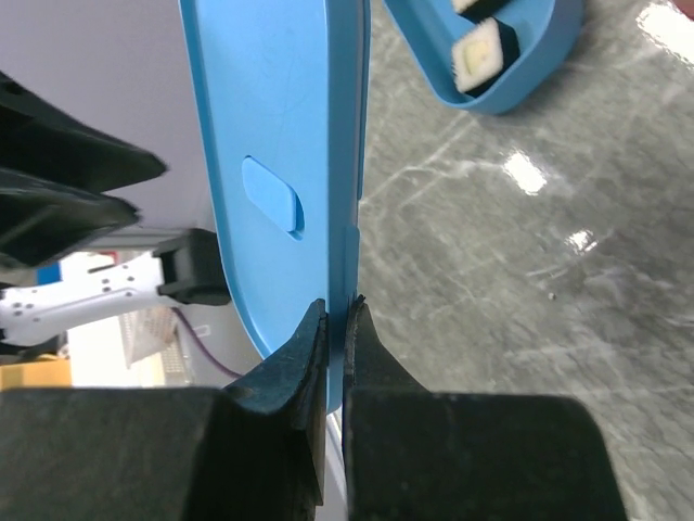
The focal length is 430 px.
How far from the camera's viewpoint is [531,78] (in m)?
0.272

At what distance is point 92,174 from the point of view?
0.234m

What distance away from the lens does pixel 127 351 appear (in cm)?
102.1

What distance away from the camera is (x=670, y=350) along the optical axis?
23.6 cm

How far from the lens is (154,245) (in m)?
0.833

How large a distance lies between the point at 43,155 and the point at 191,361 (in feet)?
2.568

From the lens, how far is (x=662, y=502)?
241 millimetres

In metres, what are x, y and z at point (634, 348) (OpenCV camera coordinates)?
(0.165, 0.054, 0.250)

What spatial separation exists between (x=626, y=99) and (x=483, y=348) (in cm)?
19.5

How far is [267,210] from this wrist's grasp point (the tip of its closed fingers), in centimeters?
4.8

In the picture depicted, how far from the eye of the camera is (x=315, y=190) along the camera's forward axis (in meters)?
0.123

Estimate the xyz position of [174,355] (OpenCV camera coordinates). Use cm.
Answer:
(-45.0, 24.2, 105.6)

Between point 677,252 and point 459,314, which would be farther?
point 459,314

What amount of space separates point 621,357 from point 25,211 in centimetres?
33.8

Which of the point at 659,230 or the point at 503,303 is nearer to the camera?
the point at 659,230

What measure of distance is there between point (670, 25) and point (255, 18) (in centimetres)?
23.4

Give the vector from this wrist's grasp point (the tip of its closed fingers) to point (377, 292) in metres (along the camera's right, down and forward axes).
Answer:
(0.029, 0.016, 0.285)

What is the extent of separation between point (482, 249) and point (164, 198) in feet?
2.192

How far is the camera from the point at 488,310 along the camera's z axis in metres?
0.329

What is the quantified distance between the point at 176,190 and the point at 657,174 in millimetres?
764

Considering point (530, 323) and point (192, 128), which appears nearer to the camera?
point (530, 323)

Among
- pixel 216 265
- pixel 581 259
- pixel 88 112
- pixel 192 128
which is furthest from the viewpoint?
pixel 192 128

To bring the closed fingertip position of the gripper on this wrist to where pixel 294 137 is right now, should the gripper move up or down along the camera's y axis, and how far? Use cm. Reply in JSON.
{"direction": "up", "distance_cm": 5.4}

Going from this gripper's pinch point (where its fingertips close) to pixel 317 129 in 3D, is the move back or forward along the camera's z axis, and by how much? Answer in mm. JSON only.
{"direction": "back", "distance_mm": 37}

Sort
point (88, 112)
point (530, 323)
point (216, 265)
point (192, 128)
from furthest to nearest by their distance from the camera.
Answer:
point (192, 128), point (88, 112), point (216, 265), point (530, 323)

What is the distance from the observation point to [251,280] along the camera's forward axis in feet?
0.669

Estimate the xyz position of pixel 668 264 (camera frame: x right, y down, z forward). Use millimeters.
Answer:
(175, 3, 235)
